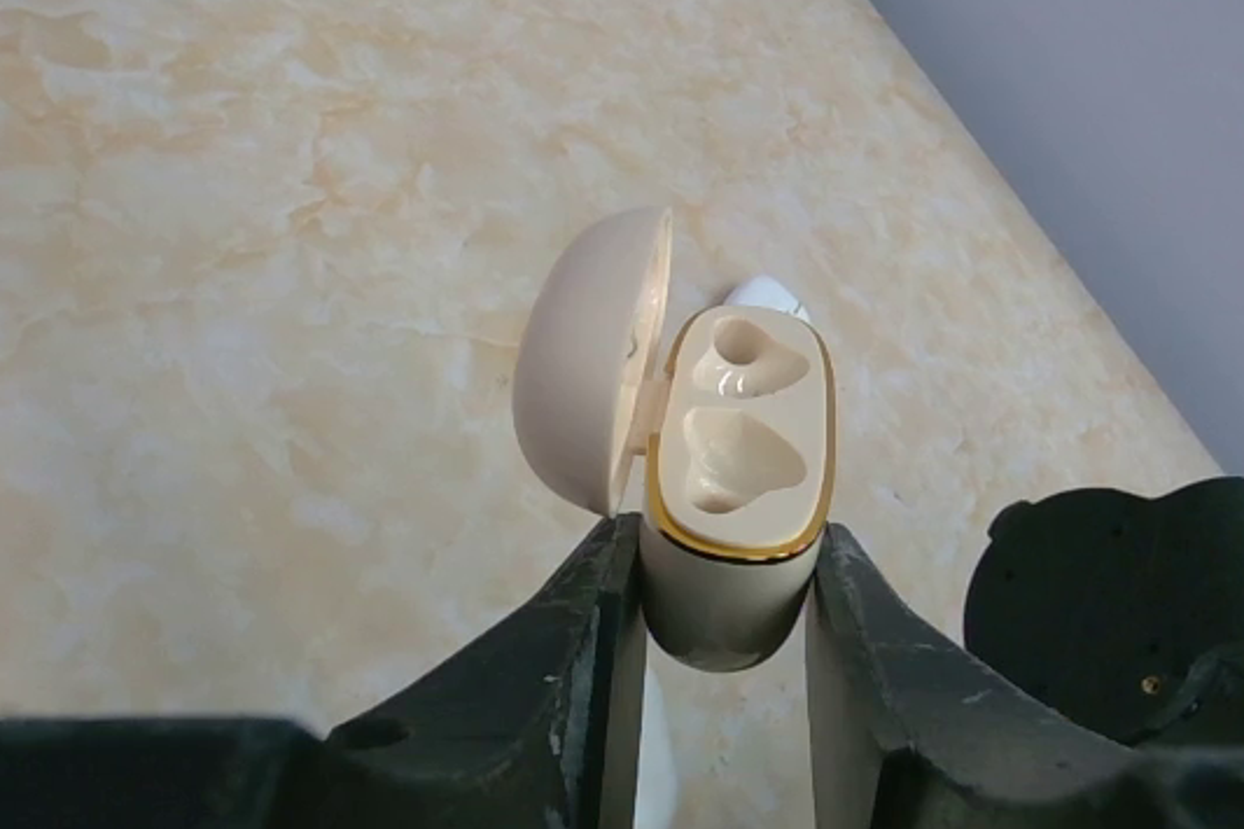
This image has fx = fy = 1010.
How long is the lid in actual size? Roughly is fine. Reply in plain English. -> At its longest, the lid measures roughly 0.04 m.
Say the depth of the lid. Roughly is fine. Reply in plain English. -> The estimated depth of the lid from the camera is 0.12 m.
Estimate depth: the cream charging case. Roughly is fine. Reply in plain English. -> The distance between the lens and the cream charging case is 0.12 m.
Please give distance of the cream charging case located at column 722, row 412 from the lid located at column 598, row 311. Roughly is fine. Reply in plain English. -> The cream charging case located at column 722, row 412 and the lid located at column 598, row 311 are 0.02 m apart.
